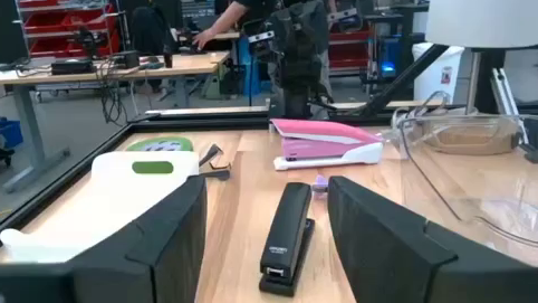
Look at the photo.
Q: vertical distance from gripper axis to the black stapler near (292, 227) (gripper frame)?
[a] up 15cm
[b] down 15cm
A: [b]
